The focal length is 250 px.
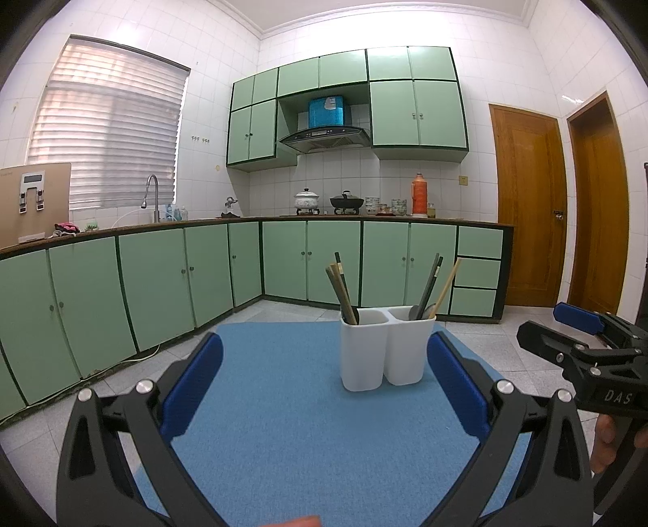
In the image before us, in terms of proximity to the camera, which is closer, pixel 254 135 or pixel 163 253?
pixel 163 253

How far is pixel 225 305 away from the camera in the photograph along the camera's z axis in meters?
1.852

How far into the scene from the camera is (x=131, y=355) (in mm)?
1058

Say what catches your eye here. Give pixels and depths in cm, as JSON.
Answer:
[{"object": "blue mat", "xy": [308, 438], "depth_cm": 27.1}, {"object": "sink tap", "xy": [156, 197], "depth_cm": 154.3}, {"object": "orange flask", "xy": [419, 195], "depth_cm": 175.8}, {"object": "white two-compartment utensil holder", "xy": [380, 348], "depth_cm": 35.9}]

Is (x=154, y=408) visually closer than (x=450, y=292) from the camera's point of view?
Yes

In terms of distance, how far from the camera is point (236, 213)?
263.1 cm

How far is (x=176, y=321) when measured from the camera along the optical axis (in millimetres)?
1392

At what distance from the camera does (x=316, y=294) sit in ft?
7.142

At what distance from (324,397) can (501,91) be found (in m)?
3.030

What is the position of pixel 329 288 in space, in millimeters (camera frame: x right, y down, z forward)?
(31, 181, 2118)

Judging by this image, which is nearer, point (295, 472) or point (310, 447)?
point (295, 472)

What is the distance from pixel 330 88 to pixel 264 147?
0.870m

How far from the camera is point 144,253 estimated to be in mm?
1157

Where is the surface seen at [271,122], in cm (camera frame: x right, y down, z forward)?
(-53.1, -142.3, 212.2)

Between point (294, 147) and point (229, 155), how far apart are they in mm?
728

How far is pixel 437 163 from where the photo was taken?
207.6 cm

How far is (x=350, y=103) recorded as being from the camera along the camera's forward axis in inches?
86.85

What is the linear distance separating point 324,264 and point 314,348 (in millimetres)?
1585
